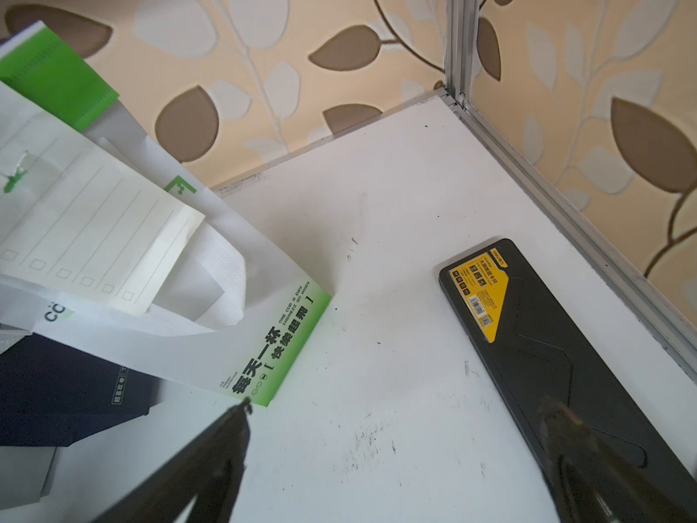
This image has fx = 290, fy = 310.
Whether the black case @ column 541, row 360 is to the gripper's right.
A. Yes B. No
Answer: A. Yes
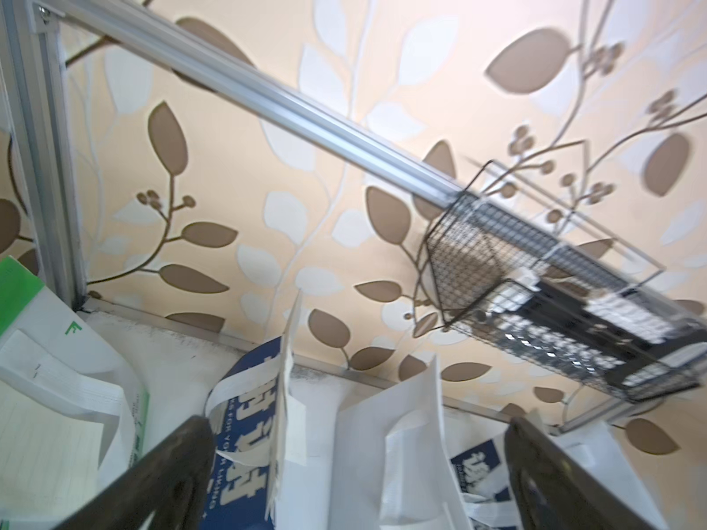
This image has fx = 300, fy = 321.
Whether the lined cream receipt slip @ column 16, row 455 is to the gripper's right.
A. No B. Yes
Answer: A. No
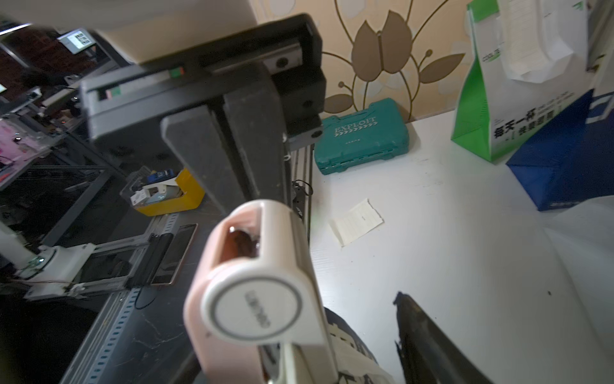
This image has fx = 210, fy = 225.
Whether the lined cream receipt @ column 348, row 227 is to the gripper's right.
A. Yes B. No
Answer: A. Yes
